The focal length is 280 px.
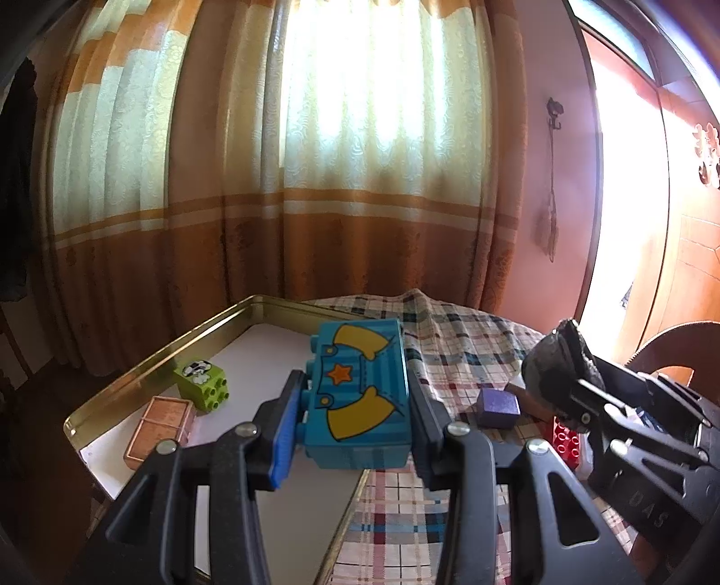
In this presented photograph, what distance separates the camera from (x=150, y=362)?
18.7 centimetres

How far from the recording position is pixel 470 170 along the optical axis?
0.594 metres

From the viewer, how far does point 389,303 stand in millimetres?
469

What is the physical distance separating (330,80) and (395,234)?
1.491 feet

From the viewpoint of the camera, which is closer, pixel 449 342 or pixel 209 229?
pixel 449 342

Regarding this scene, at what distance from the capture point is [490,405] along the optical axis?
222mm

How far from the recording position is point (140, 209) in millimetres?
632

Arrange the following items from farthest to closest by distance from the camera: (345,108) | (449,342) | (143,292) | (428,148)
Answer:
(143,292) > (428,148) > (345,108) > (449,342)

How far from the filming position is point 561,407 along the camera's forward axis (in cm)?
10.0

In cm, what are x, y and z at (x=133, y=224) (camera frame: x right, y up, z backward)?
(-71.1, 27.1, -65.6)

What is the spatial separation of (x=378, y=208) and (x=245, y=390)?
55.5cm

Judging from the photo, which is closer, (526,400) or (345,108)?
(526,400)

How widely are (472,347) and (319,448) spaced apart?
1.045ft

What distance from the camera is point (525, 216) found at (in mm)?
727

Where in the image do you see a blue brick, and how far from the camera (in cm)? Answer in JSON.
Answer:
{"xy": [360, 396], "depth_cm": 9.9}

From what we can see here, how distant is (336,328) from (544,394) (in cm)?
11.4

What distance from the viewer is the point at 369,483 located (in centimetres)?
17.2

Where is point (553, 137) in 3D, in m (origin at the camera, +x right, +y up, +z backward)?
(0.689, 0.581, -0.610)

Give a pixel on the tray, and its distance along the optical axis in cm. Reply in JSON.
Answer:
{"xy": [155, 369], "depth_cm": 19.4}
